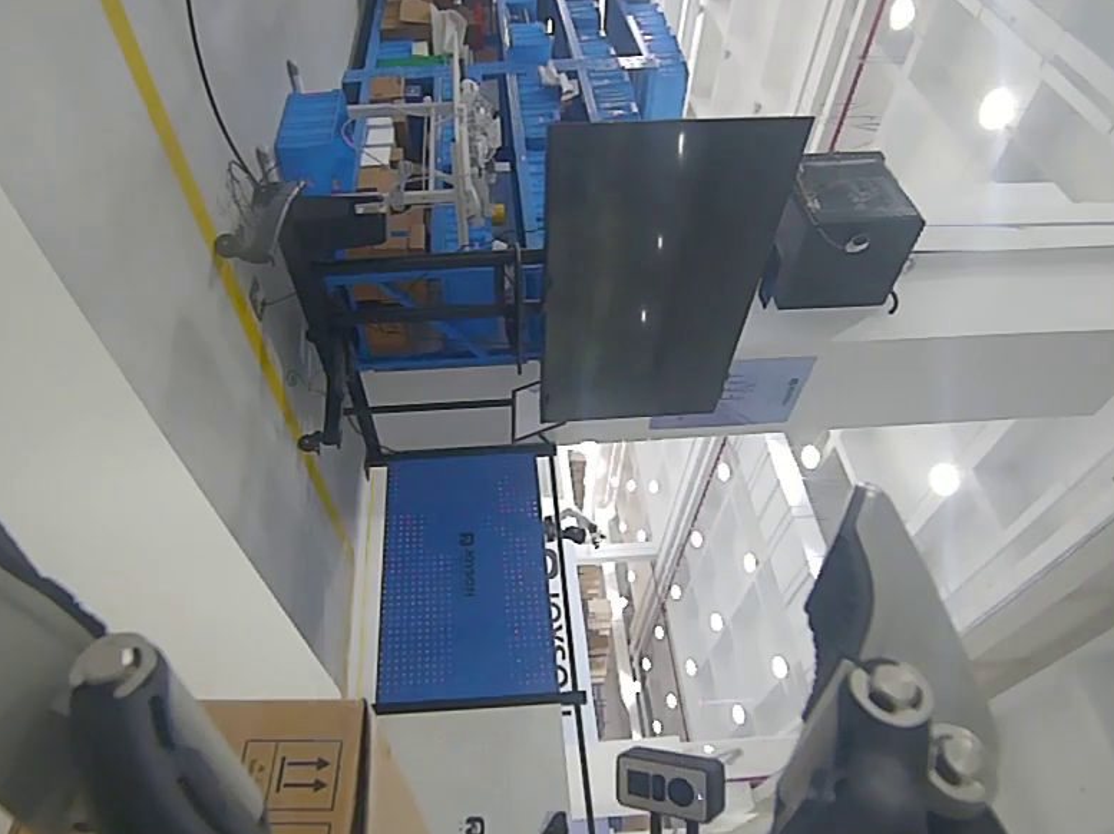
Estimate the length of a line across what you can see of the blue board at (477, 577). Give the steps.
Actual size ≈ 85.5 cm
Opposite edges: (382, 586), (545, 572)
Size in pixels = sqrt((545 - 382)^2 + (586 - 572)^2) = 164 px
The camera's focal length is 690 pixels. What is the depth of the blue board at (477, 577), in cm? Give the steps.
Distance = focal length * actual size / size in pixels = 690 * 85.5 / 164 = 359.7 cm
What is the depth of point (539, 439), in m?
4.041
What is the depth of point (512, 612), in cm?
350.8
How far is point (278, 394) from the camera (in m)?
2.595
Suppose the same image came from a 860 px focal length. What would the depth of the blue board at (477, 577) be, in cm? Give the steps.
Distance = focal length * actual size / size in pixels = 860 * 85.5 / 164 = 448.4 cm
